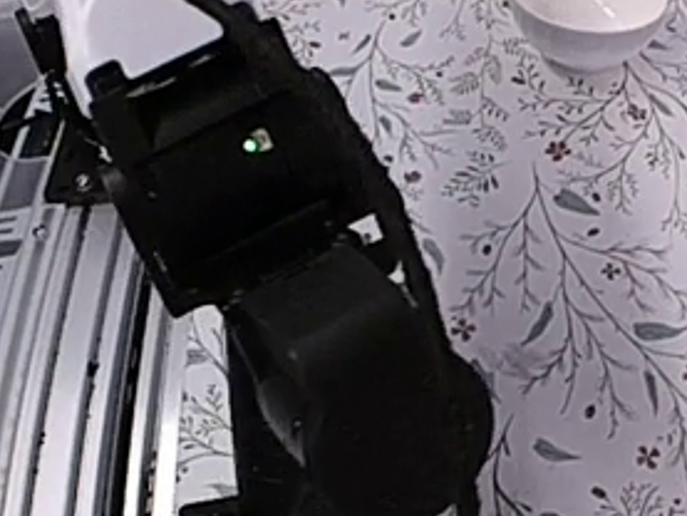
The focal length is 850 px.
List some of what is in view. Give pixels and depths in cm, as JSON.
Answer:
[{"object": "white bowl", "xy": [586, 3], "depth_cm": 62.9}]

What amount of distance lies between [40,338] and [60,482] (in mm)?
105

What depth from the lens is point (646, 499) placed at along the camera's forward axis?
1.375 feet

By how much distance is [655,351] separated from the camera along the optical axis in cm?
47.5

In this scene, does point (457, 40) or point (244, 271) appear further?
point (457, 40)

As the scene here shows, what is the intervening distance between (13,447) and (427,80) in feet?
1.30

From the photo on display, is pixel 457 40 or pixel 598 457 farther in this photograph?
pixel 457 40

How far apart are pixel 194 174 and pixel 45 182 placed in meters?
0.40

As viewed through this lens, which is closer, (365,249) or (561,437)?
(365,249)

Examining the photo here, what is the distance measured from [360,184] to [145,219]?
0.07 metres

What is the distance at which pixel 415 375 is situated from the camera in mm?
229

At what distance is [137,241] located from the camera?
0.27 meters

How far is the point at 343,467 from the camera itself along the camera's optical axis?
228mm

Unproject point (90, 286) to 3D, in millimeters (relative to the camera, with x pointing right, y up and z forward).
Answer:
(-170, -17, 552)

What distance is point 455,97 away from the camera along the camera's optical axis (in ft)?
2.05

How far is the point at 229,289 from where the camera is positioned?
0.925ft

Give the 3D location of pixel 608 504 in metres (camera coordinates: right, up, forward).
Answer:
(0.140, -0.131, 0.421)

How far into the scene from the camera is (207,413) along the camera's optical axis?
48.6 cm
